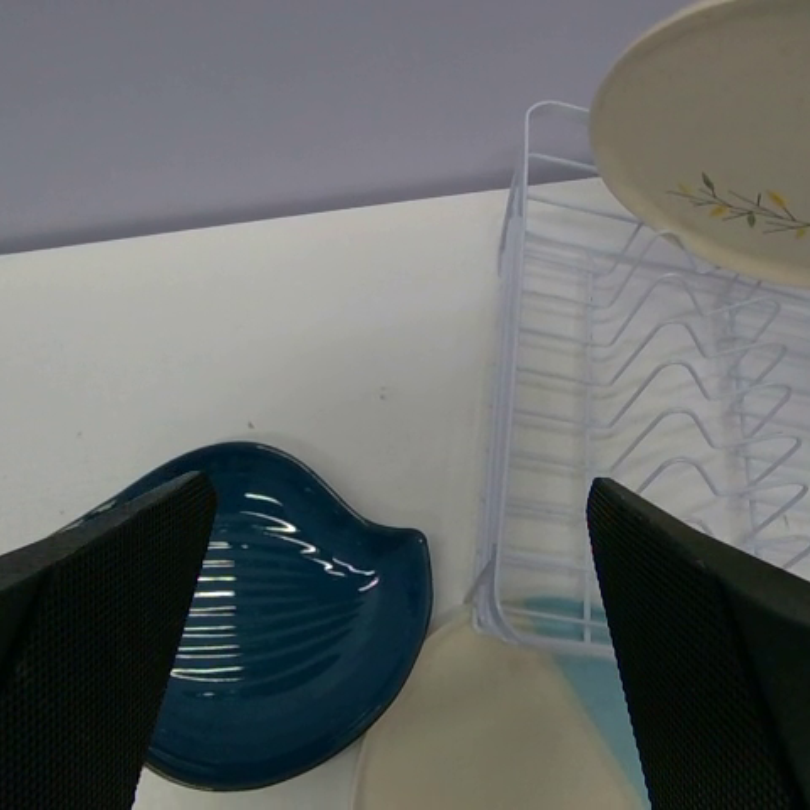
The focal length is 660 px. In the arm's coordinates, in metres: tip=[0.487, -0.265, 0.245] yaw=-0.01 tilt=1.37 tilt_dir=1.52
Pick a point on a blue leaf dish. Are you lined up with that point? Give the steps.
Blue leaf dish: pixel (307, 625)
Where the gripper would land if lowered straight down: (328, 633)
Gap right in the image ≈ -0.010 m
Gap up in the image ≈ 0.003 m
Image right, in the arm's axes = (cos(yaw), sin(yaw)) = (cos(-0.01), sin(-0.01)) = (1.000, -0.010)
Image up, in the arm's axes = (-sin(yaw), cos(yaw)) = (0.010, 1.000)
Move = gap right × image right + gap up × image up = -0.010 × (1.000, -0.010) + 0.003 × (0.010, 1.000) = (-0.010, 0.003) m
Goal = tip + move = (0.487, -0.265) + (-0.010, 0.003) = (0.477, -0.262) m
Length of the move = √((-0.010)² + 0.003²) = 0.010 m
Lined up (within 0.02 m)? 0.010 < 0.02, so yes
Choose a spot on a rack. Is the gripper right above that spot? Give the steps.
Rack: pixel (790, 421)
Where the gripper would land if lowered straight down: (328, 633)
Gap right in the image ≈ 0.308 m
Gap up in the image ≈ 0.156 m
Image right, in the arm's axes = (cos(yaw), sin(yaw)) = (cos(-0.01), sin(-0.01)) = (1.000, -0.010)
Image up, in the arm's axes = (-sin(yaw), cos(yaw)) = (0.010, 1.000)
Move = gap right × image right + gap up × image up = 0.308 × (1.000, -0.010) + 0.156 × (0.010, 1.000) = (0.310, 0.153) m
Goal = tip + move = (0.487, -0.265) + (0.310, 0.153) = (0.797, -0.112) m
Length of the move = √(0.310² + 0.153²) = 0.346 m
Lined up (within 0.02 m)? 0.346 ≥ 0.02, so no
